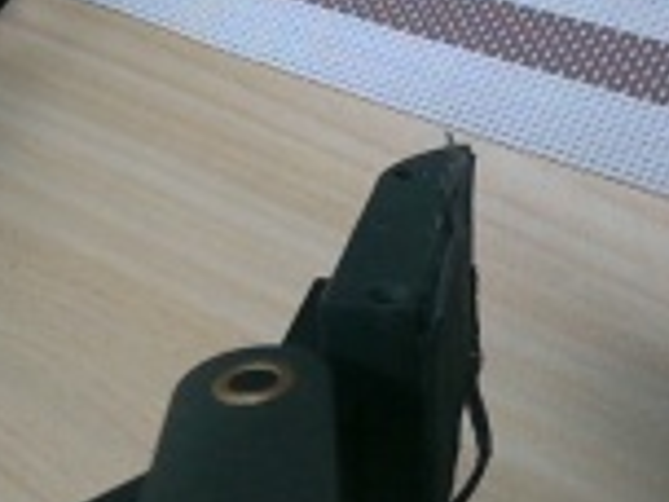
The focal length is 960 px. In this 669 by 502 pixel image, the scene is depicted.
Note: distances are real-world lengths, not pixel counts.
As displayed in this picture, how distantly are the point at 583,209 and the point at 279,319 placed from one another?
49 millimetres

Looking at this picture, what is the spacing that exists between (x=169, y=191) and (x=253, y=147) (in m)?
0.016

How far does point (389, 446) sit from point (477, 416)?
0.059 metres

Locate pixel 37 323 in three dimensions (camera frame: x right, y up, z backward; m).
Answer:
(-0.046, -0.011, -0.171)

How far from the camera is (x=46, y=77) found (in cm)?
19.6

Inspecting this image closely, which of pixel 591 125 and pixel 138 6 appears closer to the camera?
pixel 591 125

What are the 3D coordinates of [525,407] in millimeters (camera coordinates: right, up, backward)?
(26, -21, -131)

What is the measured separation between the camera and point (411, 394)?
7.3 cm

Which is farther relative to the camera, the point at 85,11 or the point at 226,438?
the point at 85,11

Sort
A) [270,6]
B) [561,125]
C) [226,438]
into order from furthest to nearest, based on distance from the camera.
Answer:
[270,6] → [561,125] → [226,438]

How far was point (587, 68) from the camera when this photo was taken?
14.9 centimetres

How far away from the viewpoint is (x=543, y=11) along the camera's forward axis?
0.157 meters

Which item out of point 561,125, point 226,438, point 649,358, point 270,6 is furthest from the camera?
point 270,6

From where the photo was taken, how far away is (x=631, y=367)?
0.417ft

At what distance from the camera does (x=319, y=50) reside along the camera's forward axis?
17.2cm

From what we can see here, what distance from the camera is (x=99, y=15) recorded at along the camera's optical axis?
198 mm

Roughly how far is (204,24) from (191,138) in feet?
0.082

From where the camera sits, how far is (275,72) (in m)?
0.174

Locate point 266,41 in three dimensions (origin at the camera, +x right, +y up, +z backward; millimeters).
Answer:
(-12, 38, -178)

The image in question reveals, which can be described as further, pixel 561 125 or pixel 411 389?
pixel 561 125

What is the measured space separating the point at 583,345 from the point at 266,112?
0.234 ft

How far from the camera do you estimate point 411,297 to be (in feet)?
0.239
